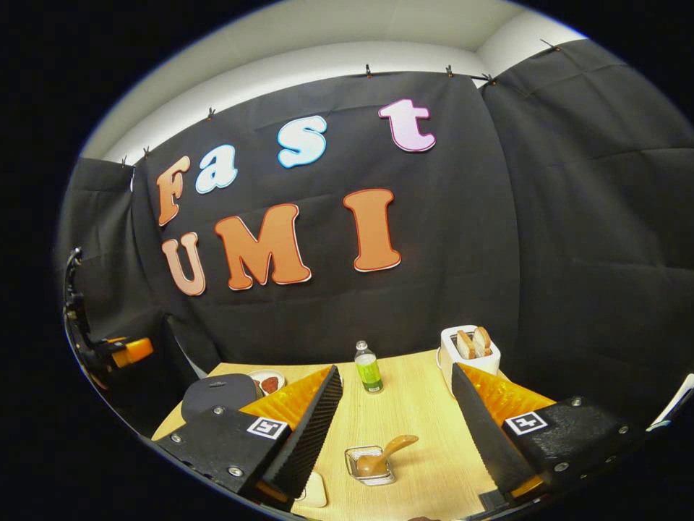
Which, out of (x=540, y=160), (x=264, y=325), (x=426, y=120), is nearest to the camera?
(x=540, y=160)

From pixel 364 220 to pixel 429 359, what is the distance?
23.86 inches

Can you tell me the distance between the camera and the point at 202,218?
2.750 ft

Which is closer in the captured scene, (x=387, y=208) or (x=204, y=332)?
(x=387, y=208)

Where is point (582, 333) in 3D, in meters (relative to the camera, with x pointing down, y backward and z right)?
(0.266, -0.393, 0.715)

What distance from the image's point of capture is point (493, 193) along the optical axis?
0.709m

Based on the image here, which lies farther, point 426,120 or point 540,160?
point 426,120

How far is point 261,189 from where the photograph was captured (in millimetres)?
796

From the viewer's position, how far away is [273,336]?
2.926 feet

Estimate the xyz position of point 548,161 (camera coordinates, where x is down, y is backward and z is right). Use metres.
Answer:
(-0.397, -0.480, 0.648)

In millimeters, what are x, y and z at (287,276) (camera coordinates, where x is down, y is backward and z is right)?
(64, -837, -224)

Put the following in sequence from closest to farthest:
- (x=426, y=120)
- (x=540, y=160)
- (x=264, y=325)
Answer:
(x=540, y=160) < (x=426, y=120) < (x=264, y=325)

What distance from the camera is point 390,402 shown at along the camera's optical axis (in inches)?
20.82

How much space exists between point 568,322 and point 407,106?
42.47 inches

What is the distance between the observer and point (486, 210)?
2.376 feet

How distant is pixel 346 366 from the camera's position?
0.791 m

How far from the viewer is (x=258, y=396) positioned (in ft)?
1.448

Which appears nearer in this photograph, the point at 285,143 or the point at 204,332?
the point at 285,143

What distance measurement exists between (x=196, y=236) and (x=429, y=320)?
41.42 inches

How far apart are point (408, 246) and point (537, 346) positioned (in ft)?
2.266

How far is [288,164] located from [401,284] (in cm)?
65.4

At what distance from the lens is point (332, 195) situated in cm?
77.5

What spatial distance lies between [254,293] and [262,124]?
77.9cm
